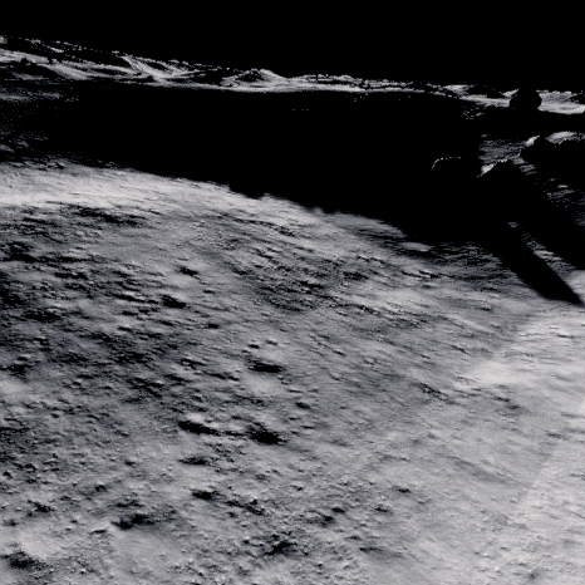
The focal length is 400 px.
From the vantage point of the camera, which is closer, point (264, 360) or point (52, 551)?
point (52, 551)

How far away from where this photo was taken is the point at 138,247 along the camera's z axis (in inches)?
864

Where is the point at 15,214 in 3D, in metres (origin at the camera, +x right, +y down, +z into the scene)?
(-17.53, -5.00, 24.52)

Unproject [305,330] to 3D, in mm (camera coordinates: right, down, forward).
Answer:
(544, 1609, 17715)

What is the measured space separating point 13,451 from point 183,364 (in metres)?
5.51

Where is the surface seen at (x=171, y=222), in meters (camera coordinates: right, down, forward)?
(-7.95, -4.61, 25.72)

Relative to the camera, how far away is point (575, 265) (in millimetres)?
24380

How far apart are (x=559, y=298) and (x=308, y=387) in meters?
15.8

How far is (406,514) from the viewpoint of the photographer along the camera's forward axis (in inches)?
434

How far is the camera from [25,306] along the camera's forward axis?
1640 centimetres

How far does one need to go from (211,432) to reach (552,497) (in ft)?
32.0

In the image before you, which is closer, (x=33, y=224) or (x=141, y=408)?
(x=141, y=408)

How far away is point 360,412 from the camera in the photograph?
14.1 m

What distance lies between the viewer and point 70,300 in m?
17.1

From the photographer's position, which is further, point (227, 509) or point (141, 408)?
point (141, 408)

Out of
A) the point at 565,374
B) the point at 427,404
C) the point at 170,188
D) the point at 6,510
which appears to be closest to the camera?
the point at 6,510

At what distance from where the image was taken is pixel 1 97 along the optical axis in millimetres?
47617

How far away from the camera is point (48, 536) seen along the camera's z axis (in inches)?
368

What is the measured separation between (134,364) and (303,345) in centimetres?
652

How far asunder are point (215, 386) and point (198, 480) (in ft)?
11.8

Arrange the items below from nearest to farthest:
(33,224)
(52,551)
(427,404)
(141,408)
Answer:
(52,551)
(141,408)
(427,404)
(33,224)

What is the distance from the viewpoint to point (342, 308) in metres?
19.8

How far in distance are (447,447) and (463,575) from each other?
3.83 meters
